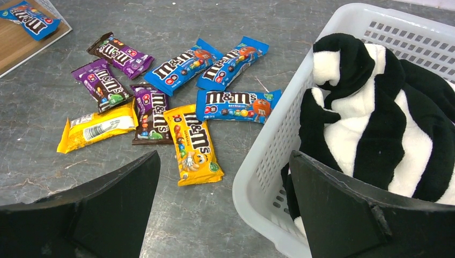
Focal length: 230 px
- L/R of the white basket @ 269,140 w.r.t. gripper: Right.
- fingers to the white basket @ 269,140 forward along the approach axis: 0.06 m.
